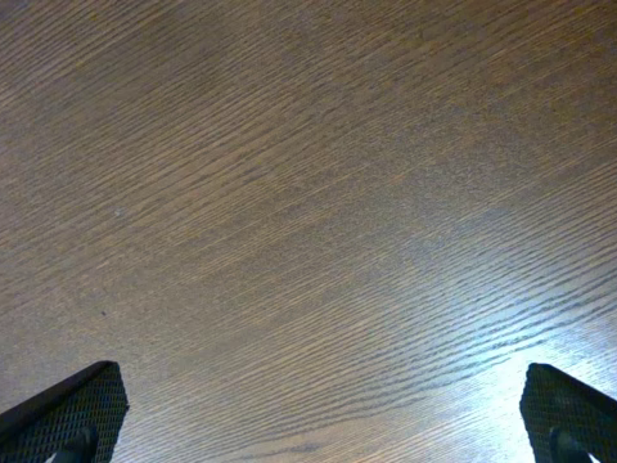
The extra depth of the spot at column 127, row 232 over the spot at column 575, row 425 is 17 cm.
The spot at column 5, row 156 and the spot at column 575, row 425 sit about 29 cm from each other.
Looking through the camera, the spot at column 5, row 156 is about 24 cm away.
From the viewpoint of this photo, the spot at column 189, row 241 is 25 cm away.
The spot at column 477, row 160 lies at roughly 23 cm from the camera.
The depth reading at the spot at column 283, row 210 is 24 cm.
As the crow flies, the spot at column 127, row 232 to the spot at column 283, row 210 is 9 cm.
